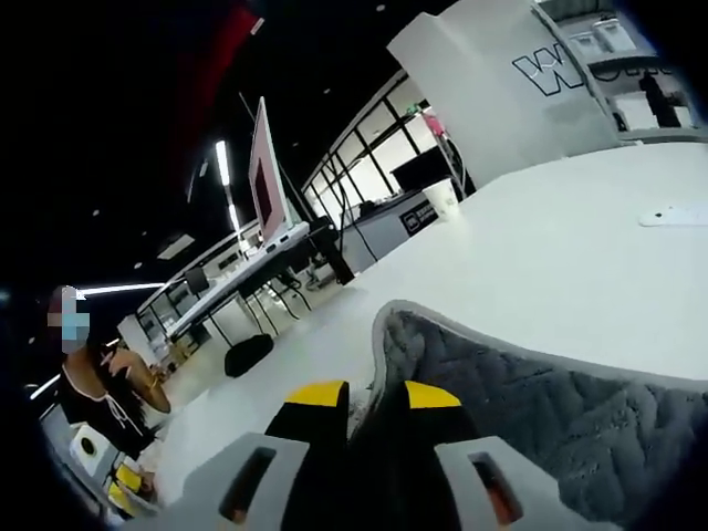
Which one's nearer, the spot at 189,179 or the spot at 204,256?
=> the spot at 189,179
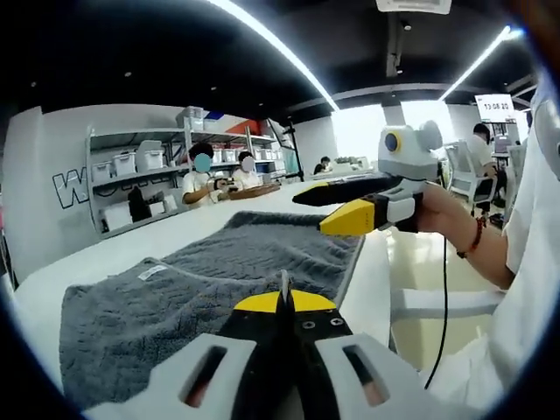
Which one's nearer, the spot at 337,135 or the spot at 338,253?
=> the spot at 338,253
